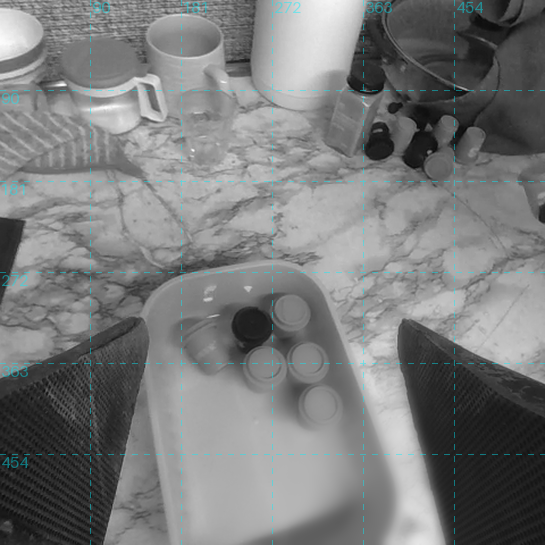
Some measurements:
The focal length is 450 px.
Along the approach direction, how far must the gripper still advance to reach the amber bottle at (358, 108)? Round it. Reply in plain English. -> The gripper's remaining advance to be level with the amber bottle at (358, 108) is 39 cm.
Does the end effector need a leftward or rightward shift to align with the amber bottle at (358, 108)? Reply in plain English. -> The amber bottle at (358, 108) is positioned to the gripper's right.
